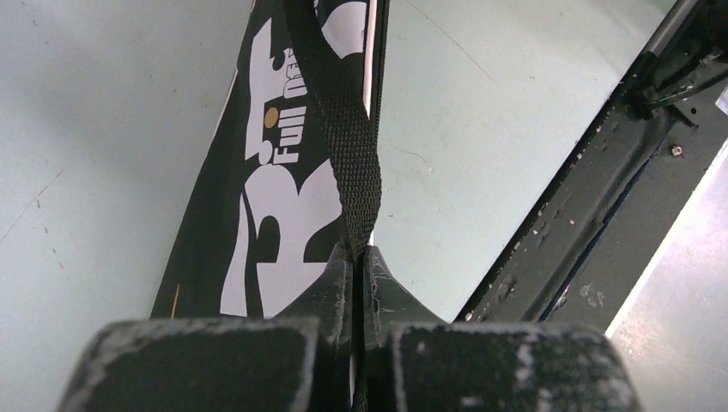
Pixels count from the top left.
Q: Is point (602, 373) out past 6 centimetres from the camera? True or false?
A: false
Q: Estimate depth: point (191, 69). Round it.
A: roughly 28 centimetres
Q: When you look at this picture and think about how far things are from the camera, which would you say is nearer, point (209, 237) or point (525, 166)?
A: point (209, 237)
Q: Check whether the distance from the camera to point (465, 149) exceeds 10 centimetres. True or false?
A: true
